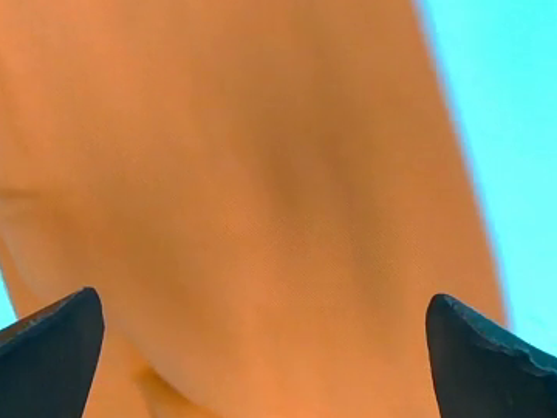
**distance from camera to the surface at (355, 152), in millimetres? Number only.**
304

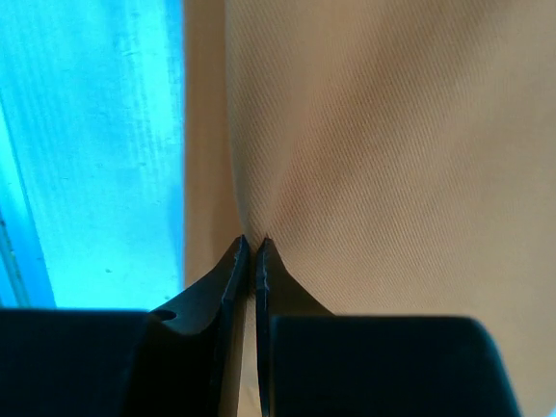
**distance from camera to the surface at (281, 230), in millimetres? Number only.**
157

